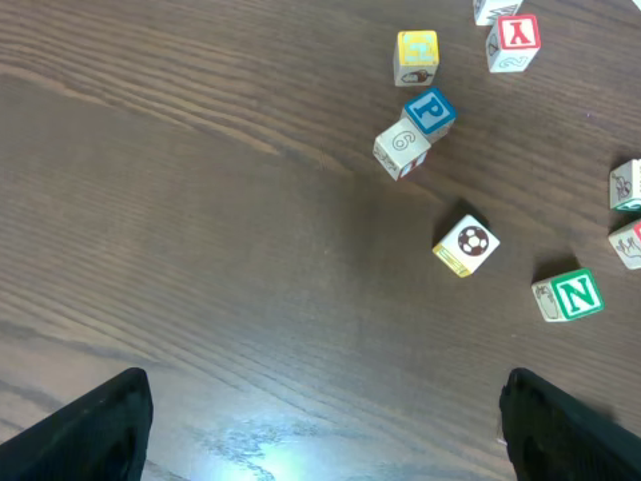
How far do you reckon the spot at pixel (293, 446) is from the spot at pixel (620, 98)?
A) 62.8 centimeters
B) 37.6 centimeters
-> B)
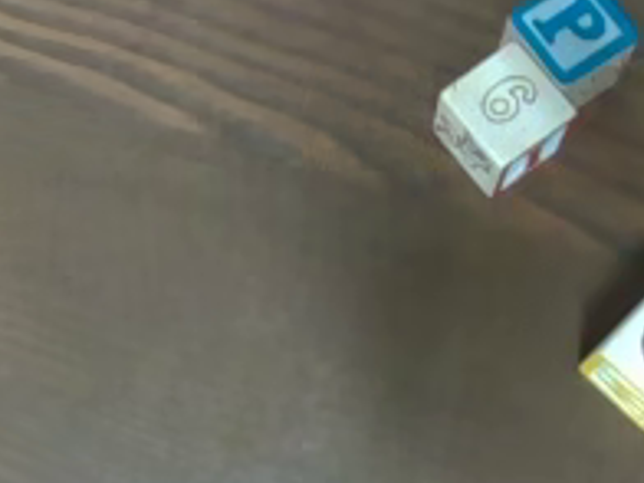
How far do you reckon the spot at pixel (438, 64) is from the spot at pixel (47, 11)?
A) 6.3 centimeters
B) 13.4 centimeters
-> B)
